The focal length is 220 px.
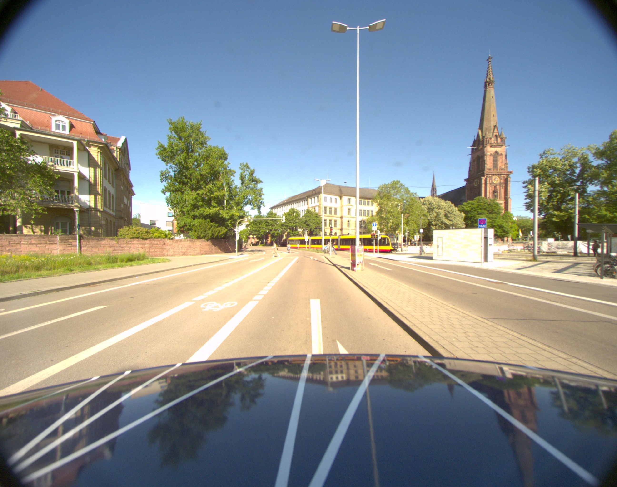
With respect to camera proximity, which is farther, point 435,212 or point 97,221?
point 435,212

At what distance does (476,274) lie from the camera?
1176cm

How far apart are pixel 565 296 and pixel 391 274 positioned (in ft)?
19.4

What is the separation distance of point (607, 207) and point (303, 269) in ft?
172

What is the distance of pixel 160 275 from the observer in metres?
12.8

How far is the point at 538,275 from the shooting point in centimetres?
1134

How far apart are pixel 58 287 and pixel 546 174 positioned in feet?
222

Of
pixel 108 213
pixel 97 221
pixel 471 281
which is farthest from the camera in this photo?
pixel 108 213

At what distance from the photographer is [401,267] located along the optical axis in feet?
49.5

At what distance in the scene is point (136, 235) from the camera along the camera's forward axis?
23327 mm

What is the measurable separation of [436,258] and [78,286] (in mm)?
23833

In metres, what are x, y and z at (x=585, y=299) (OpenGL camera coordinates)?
(8.54, -1.65, -6.71)

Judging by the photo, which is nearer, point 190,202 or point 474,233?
point 474,233

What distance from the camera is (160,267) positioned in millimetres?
15351

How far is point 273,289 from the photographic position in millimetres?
8064

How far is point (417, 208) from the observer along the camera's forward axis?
61.4 meters

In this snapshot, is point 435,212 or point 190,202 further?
point 435,212

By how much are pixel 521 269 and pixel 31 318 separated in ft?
73.9

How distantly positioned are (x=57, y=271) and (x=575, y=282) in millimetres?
25509

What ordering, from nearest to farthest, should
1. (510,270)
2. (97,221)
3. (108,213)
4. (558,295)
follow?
(558,295) → (510,270) → (97,221) → (108,213)

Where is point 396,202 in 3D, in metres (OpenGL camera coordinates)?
(27.08, 13.51, -67.63)

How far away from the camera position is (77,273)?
11.6 meters

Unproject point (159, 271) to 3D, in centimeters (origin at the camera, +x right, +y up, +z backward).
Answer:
(-952, -161, -1370)
